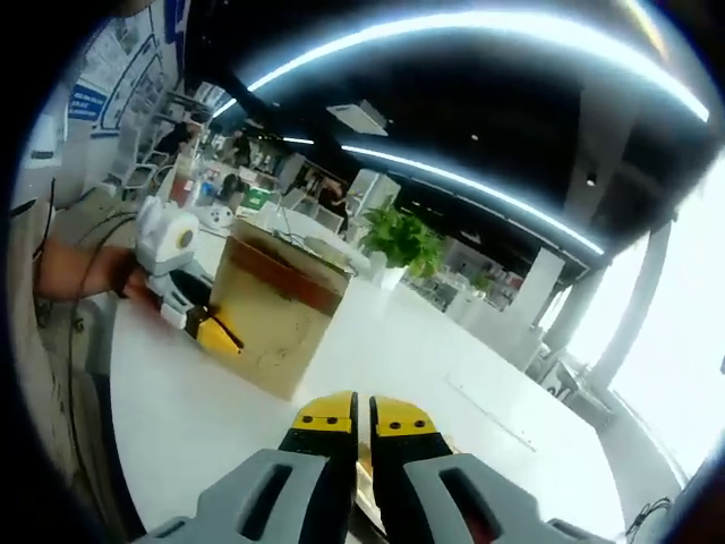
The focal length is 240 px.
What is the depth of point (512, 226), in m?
4.682
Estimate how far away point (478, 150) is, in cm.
297.6
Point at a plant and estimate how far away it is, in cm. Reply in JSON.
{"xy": [399, 235], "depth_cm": 86.0}
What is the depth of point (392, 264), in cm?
90.1
